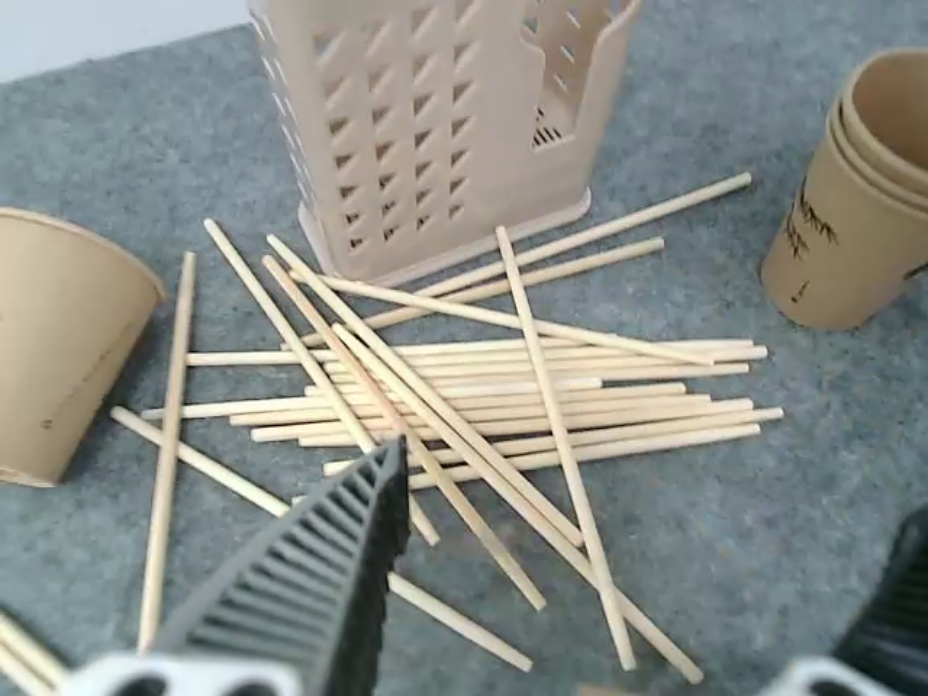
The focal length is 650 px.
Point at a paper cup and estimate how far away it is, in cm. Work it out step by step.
Position in the image: (848, 247)
Edge pixels: (792, 209), (895, 298)
Span in pixels = √((895 − 792)² + (298 − 209)²) = 136 px
True span ≈ 5.8 cm
Depth = focal length × true span ÷ span in pixels = 650 × 5.8 ÷ 136 = 27.7 cm
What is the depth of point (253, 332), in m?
0.297
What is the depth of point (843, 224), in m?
0.253
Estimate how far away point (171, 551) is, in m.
0.246
